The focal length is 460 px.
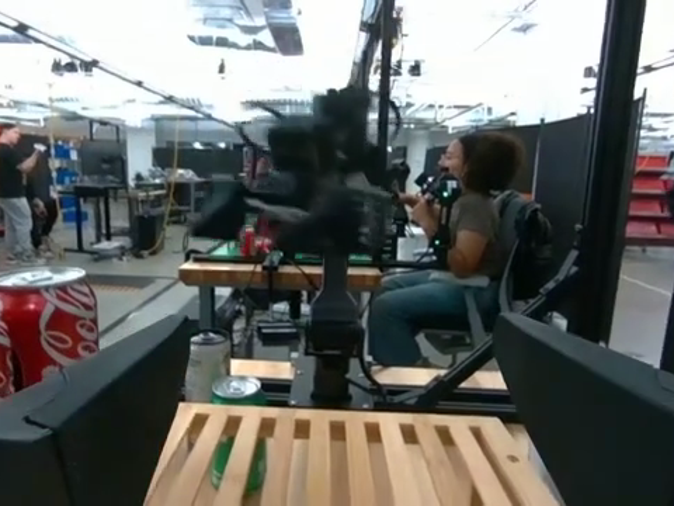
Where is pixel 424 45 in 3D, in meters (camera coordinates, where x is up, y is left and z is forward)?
(2.151, -0.903, 4.794)

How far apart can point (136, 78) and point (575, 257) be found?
522.0 centimetres

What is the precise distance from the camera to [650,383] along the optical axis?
0.238ft

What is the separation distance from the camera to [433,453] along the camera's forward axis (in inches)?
13.10

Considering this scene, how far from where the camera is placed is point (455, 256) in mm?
1901

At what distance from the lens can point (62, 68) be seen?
15.234ft

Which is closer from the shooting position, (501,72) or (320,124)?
(320,124)

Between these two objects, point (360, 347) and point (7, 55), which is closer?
point (360, 347)

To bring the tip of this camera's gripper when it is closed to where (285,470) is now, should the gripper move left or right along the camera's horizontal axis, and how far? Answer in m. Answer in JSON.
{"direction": "left", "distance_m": 0.037}

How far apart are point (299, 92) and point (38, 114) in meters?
2.827

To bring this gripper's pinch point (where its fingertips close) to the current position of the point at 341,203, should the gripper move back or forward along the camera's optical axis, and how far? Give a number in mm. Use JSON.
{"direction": "forward", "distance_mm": 256}

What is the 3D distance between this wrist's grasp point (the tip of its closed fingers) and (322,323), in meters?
0.569

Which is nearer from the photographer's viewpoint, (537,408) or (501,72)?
(537,408)

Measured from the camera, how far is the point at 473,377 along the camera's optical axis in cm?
81.4

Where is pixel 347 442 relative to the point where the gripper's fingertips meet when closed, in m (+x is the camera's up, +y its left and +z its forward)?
(-0.121, -0.005, 0.229)

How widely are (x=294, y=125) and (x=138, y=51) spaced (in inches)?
206.93

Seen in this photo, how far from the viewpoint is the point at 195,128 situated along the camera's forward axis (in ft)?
16.796

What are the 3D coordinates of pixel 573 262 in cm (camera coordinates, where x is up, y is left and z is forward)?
(-1.3, -34.3, 68.4)

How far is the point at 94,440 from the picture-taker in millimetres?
64

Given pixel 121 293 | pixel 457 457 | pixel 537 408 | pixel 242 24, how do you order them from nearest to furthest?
pixel 537 408, pixel 457 457, pixel 121 293, pixel 242 24

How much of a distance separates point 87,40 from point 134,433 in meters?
5.434

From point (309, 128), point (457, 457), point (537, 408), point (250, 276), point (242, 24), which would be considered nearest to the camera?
point (537, 408)

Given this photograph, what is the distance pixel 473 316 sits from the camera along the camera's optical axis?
1.671 metres

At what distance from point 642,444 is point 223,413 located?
34.0 centimetres

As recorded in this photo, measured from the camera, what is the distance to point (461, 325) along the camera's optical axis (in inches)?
67.05

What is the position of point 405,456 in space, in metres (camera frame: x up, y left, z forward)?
(-0.144, -0.048, 0.325)

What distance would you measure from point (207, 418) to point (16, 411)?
32.8 centimetres
